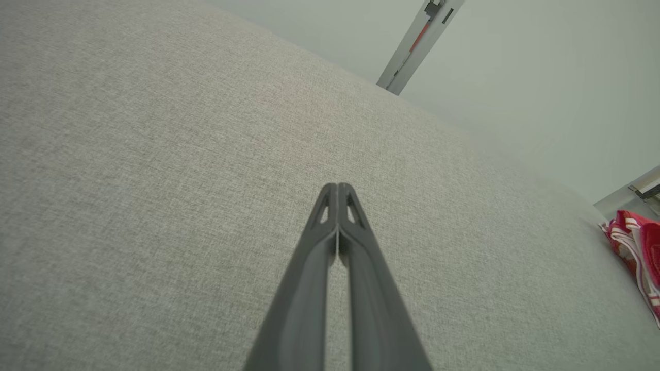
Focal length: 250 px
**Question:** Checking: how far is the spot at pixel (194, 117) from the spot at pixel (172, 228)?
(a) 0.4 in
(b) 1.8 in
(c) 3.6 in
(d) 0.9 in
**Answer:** (c) 3.6 in

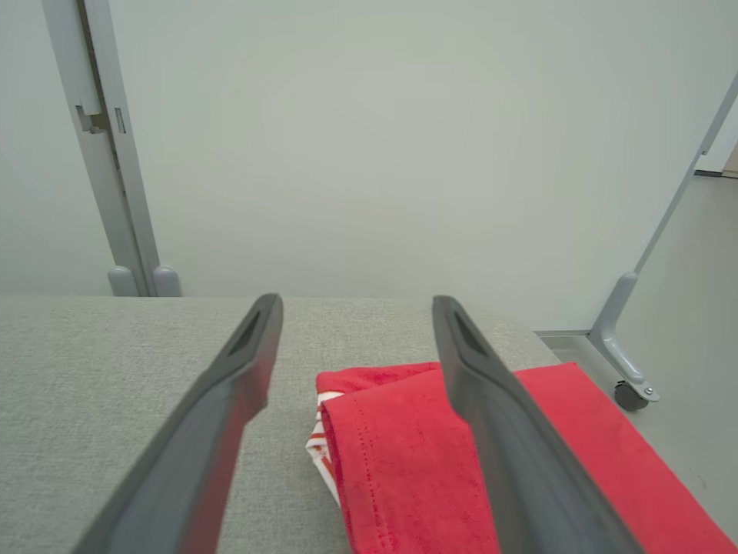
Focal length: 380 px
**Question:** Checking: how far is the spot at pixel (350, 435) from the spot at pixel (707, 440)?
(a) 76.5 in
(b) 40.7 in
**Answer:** (b) 40.7 in

